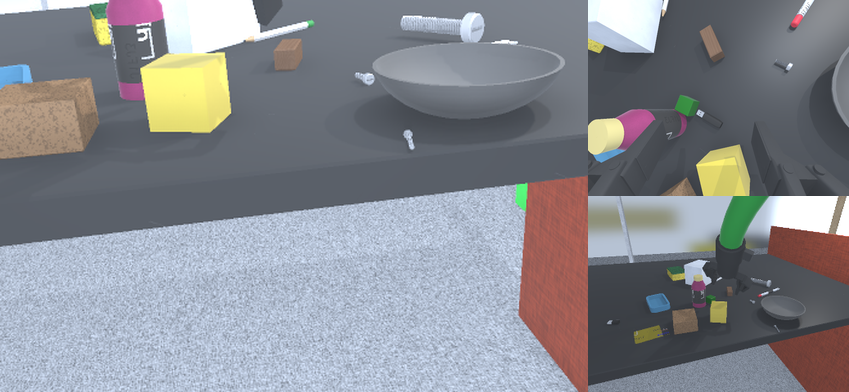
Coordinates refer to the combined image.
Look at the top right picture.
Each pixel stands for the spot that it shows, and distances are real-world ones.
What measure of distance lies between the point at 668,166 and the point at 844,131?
0.834ft

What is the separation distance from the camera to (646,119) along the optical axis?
0.13m

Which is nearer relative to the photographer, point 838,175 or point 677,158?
point 838,175

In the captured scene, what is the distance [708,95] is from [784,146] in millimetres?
129

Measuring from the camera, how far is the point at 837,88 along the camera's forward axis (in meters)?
0.13

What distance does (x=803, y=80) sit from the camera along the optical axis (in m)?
0.15

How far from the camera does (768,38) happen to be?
6.81 inches

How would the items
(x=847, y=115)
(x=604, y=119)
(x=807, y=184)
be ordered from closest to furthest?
(x=807, y=184)
(x=604, y=119)
(x=847, y=115)

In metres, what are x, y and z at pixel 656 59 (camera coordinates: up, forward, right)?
(0.075, 0.230, -0.122)

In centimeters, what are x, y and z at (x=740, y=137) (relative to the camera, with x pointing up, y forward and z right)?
(-5.8, 17.2, 3.1)

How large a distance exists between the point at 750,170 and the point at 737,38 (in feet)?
0.65

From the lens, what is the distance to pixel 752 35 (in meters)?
0.18

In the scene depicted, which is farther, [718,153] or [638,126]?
[718,153]

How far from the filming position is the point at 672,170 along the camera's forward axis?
19.9cm

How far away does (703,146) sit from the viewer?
0.19 m

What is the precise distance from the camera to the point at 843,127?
0.457 feet

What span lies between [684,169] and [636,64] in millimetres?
226
